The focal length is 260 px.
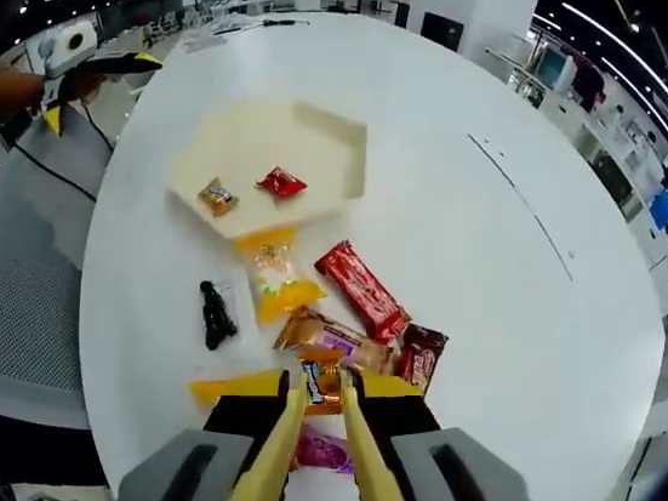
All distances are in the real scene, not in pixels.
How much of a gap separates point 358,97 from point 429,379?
16.29 inches

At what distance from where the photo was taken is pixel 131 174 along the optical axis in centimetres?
25.5

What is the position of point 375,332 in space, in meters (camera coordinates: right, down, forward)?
(0.031, 0.060, 0.180)

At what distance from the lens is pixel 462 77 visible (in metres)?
0.57

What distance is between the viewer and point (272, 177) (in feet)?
0.79

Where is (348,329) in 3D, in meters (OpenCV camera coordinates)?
(0.010, 0.055, 0.173)

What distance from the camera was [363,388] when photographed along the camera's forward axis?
0.280 feet

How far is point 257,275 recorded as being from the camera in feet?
0.61

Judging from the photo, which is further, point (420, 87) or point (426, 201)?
point (420, 87)

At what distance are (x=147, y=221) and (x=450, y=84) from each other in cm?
69.2

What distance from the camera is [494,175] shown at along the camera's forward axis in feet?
1.02

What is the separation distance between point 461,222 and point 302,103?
0.24m

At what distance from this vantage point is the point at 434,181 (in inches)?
11.15

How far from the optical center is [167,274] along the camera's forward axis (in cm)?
19.3

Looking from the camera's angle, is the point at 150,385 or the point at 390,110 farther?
the point at 390,110

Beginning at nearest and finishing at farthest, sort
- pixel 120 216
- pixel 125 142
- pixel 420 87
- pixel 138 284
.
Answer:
pixel 138 284, pixel 120 216, pixel 125 142, pixel 420 87

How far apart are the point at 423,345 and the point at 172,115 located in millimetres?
480

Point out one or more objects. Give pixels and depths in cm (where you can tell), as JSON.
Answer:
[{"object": "small orange snack packet", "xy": [319, 383]}, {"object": "red bar", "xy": [359, 291], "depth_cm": 19.1}, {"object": "yellow bag", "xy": [275, 278], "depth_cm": 18.5}, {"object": "red packet", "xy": [281, 184], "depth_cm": 23.7}, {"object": "cream hexagonal tray", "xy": [340, 151], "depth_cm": 28.2}]
